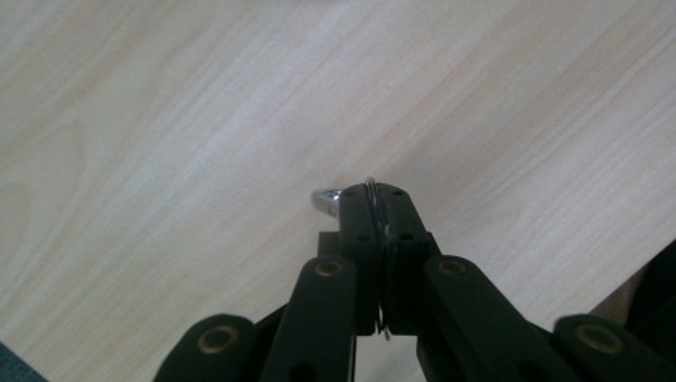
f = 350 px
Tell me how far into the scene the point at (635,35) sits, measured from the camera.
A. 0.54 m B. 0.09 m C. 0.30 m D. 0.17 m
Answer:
D
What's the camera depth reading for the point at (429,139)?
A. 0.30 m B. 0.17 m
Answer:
B
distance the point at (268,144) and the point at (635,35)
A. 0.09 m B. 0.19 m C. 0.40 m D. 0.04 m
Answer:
B
